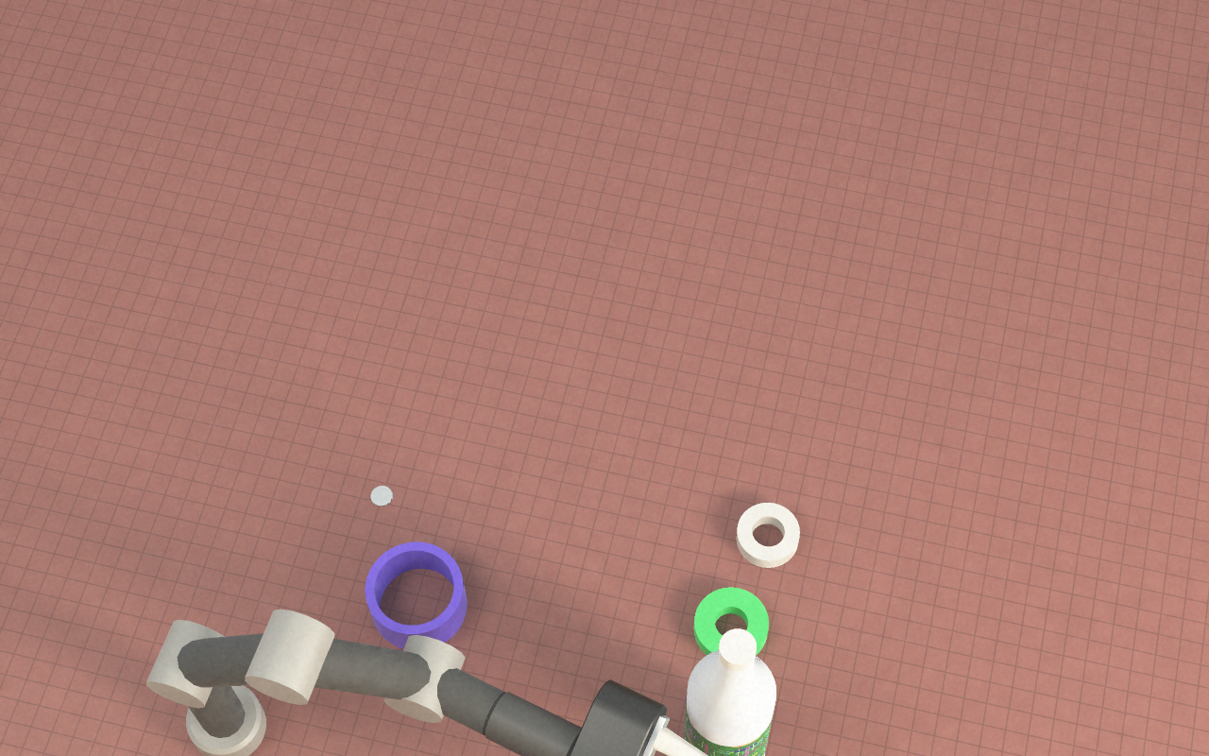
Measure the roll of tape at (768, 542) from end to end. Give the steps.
Physical size ≈ 6.5 cm
Endpoints: (768, 503), (768, 567)
Apparent size = 567 - 503 = 64 px
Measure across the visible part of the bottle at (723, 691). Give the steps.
Physical size ≈ 7.4 cm
Endpoints: (688, 689), (775, 695)
Apparent size = sqrt((775 - 688)^2 + (695 - 689)^2) = 87 px
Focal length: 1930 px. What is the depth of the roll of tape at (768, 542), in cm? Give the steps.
Depth = focal length * physical size / apparent size = 1930 * 6.5 / 64 = 196.0 cm
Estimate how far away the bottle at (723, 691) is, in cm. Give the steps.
Depth = focal length * physical size / apparent size = 1930 * 7.4 / 87 = 164.2 cm
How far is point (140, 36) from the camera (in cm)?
220.4
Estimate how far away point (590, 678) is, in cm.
185.1
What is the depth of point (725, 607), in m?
1.861
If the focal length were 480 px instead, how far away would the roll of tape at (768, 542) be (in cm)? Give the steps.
Depth = focal length * physical size / apparent size = 480 * 6.5 / 64 = 48.8 cm
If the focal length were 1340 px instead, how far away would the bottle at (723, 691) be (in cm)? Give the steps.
Depth = focal length * physical size / apparent size = 1340 * 7.4 / 87 = 114.0 cm
